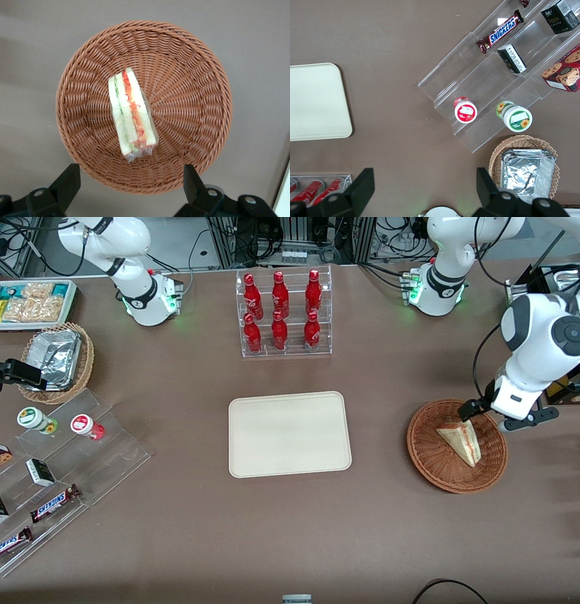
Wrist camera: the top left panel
lateral/vertical alignment correction for the basket seen at <190, 104>
right 95mm / up 37mm
How far must you still advance to be level with the basket seen at <190, 104>?
about 174mm
